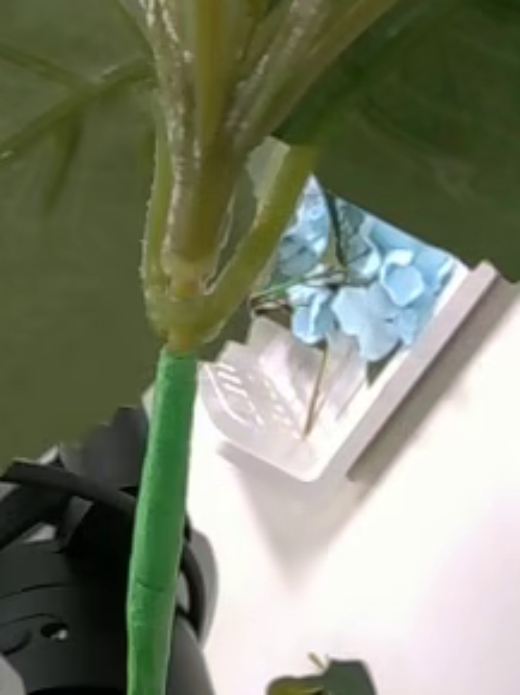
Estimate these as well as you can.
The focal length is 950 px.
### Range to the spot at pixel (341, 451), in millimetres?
745 mm.

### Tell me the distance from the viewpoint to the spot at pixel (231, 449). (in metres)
0.752 m.

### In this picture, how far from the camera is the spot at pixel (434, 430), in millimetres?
726 mm.

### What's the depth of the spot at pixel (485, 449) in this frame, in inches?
26.6 in.

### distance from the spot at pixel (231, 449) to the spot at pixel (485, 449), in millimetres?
191 mm.

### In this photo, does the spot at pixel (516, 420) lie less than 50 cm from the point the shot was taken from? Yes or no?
No.

